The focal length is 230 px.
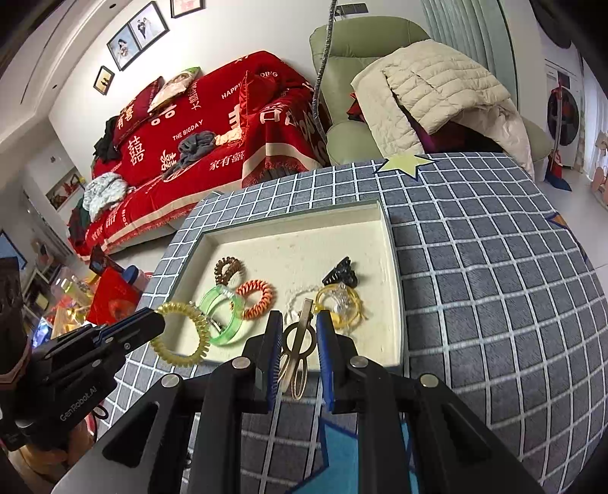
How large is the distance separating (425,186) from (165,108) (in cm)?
189.9

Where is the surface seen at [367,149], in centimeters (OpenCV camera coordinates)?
(19.8, -31.4, 59.1)

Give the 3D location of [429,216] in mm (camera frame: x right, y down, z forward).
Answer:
(181, -60, 281)

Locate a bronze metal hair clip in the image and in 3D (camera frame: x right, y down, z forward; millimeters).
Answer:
(298, 344), at (1, 45, 119)

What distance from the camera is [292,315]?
25.0 cm

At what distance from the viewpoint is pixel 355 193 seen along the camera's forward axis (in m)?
0.362

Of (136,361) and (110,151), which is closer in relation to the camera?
(136,361)

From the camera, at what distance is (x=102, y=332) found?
0.122 metres

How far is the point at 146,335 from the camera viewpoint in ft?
0.447

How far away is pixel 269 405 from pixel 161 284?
394 mm

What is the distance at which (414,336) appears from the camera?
0.192 m

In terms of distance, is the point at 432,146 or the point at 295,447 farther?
the point at 432,146

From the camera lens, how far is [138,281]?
57.6 cm

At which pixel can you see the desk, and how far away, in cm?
(494, 266), 19.8 cm

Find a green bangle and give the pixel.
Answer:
(224, 315)

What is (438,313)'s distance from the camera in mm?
196

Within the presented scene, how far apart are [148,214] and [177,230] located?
0.780 feet

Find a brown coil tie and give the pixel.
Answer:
(228, 270)

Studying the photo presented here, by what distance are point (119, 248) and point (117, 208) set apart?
36.5 centimetres

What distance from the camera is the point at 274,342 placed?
9.1 centimetres

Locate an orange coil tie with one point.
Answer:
(255, 298)

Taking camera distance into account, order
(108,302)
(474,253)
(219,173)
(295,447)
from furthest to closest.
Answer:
(219,173) → (108,302) → (474,253) → (295,447)
